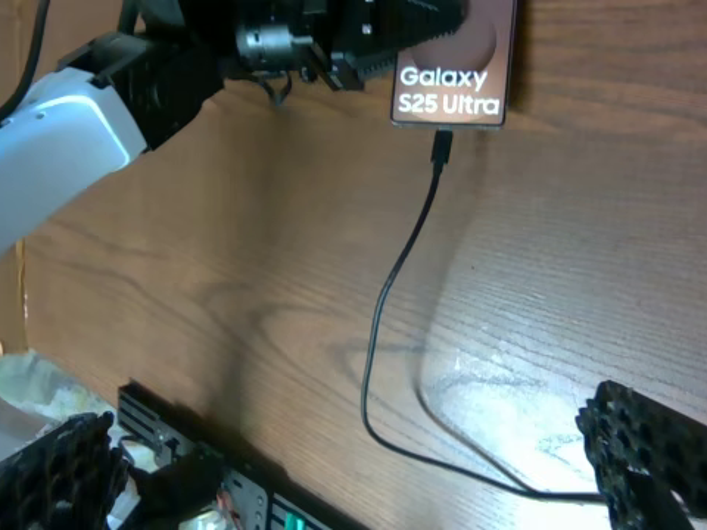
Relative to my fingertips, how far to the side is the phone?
Right by 7.7 cm
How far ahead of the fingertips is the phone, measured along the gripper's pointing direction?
26.7 cm
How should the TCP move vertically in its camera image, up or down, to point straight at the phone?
Up
